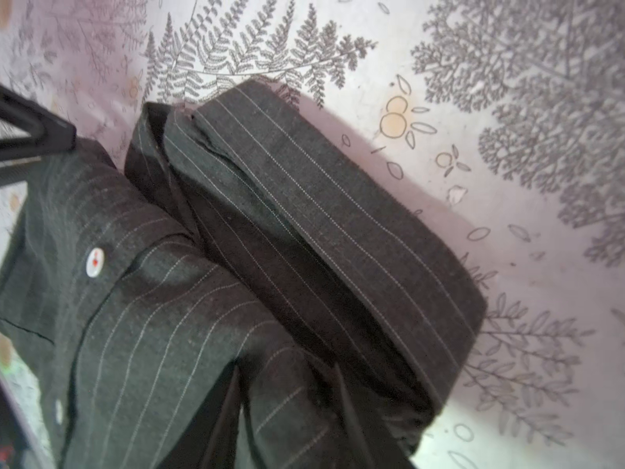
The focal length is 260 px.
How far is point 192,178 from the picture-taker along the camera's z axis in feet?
0.44

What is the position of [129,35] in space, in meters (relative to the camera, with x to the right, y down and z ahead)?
(-0.134, -0.137, 0.177)

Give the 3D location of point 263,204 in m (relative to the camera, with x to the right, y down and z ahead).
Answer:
(-0.024, -0.014, 0.124)

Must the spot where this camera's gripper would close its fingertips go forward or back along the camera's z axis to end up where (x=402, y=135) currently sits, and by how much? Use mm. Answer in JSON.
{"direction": "forward", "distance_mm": 21}

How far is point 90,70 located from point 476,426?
32.7 cm

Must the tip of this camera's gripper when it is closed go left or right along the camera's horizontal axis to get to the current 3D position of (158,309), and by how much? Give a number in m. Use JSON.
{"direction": "left", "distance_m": 0.047}

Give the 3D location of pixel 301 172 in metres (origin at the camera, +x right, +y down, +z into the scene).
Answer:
(-0.005, -0.025, 0.112)

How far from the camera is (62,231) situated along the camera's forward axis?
13.0 centimetres

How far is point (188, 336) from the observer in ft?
0.29

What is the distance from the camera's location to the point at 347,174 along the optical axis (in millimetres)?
109

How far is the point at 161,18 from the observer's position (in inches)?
6.50

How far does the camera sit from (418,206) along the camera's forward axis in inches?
4.51

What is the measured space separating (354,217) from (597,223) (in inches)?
3.06

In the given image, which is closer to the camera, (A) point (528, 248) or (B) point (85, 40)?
(A) point (528, 248)

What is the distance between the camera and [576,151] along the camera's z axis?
0.319 ft

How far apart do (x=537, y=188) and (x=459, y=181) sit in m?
0.02

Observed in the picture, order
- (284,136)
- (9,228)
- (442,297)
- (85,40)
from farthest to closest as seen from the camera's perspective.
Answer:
(9,228), (85,40), (284,136), (442,297)

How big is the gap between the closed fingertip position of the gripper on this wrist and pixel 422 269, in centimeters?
6.1

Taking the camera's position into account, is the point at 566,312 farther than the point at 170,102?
No

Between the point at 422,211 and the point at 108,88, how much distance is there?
24.0 cm

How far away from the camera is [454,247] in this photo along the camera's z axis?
111mm

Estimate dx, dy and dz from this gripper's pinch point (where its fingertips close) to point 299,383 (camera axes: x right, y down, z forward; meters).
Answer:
(0.007, -0.009, -0.019)

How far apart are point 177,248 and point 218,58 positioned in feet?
0.36

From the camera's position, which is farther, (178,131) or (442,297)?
(178,131)

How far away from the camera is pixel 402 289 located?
9.4 centimetres

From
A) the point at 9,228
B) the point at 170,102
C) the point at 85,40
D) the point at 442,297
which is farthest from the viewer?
the point at 9,228

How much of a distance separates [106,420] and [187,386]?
4.9cm
